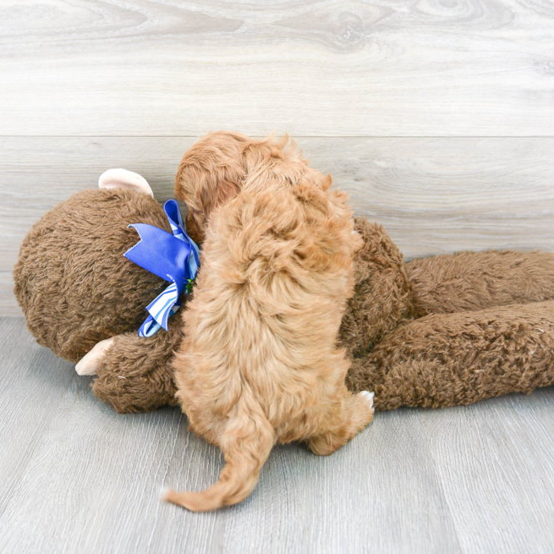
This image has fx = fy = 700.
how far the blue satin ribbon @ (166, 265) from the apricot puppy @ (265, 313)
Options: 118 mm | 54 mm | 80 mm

118 mm

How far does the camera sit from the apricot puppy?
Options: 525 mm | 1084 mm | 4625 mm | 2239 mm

525 mm

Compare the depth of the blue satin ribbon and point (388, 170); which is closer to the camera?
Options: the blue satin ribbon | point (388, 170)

the blue satin ribbon

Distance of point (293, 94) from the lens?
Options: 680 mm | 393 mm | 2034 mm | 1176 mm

680 mm

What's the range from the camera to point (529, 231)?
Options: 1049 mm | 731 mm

731 mm

